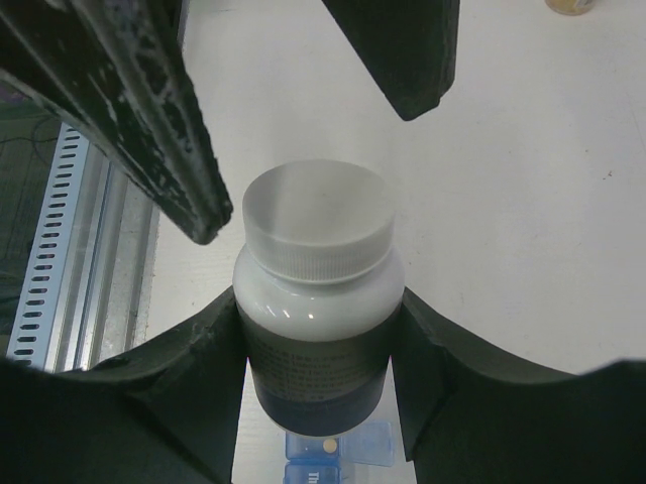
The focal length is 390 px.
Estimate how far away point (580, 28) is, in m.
0.394
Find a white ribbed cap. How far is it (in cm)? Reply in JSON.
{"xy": [319, 216], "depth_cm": 9.6}
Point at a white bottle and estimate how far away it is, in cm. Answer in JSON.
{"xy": [319, 271], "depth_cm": 9.2}
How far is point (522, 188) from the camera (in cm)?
34.5
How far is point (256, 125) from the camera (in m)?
0.391
